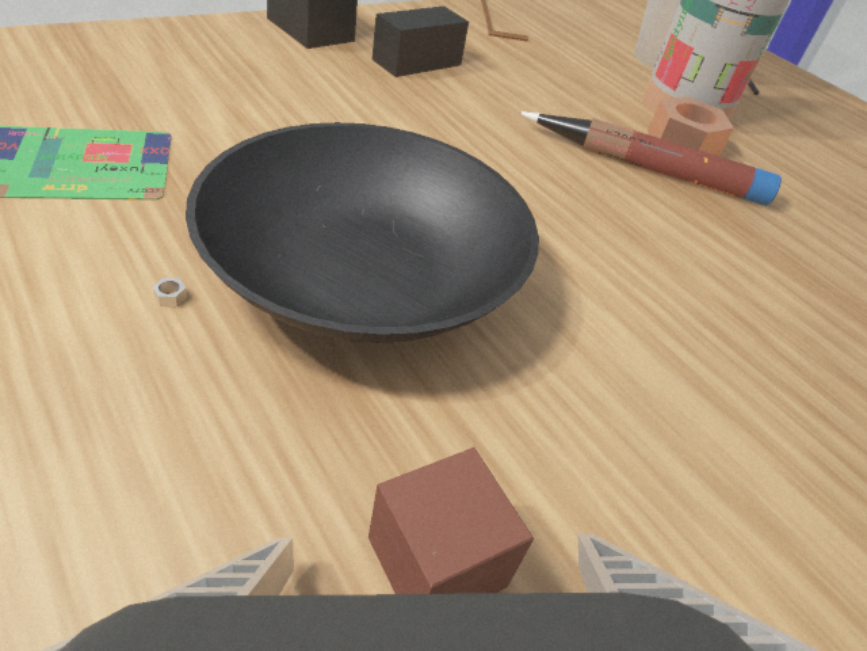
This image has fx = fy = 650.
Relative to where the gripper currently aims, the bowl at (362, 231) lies 3.6 cm to the left and 9.0 cm up.
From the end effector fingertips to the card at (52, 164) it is 23.3 cm.
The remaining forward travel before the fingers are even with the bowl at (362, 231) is 11.2 cm.
